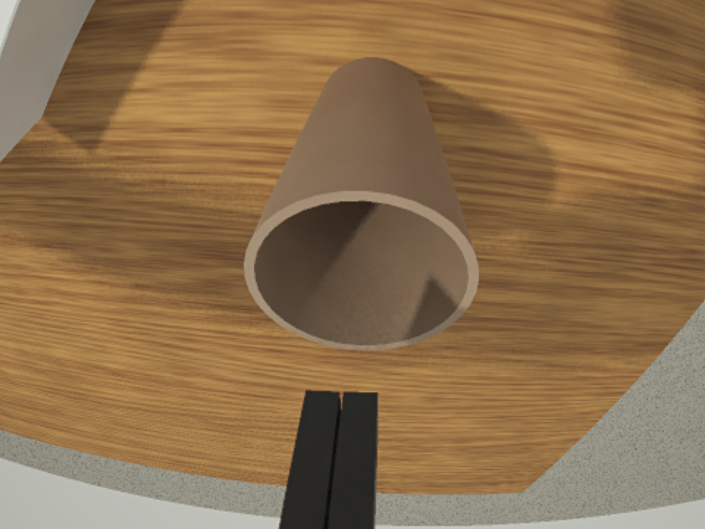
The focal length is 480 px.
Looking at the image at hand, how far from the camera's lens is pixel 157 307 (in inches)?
13.29

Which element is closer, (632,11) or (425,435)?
(632,11)

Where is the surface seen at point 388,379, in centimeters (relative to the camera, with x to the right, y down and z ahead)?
(2.9, 9.5, 38.9)

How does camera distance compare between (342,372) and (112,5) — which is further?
(342,372)

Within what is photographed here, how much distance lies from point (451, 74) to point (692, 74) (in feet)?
0.399

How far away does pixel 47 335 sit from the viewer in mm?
385

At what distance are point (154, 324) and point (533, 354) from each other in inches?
11.65

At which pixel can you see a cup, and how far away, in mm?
(364, 247), 187 mm

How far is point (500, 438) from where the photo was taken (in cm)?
47.4

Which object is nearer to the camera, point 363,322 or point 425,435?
point 363,322

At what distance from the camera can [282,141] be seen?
23.1cm

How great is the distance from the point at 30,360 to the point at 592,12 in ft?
1.817

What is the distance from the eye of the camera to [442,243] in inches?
6.38

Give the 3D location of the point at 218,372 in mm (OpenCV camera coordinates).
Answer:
(-116, 93, 399)

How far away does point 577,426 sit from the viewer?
454 mm

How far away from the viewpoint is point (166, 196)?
260mm

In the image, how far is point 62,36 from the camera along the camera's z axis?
16.8 cm

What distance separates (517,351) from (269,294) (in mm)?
260
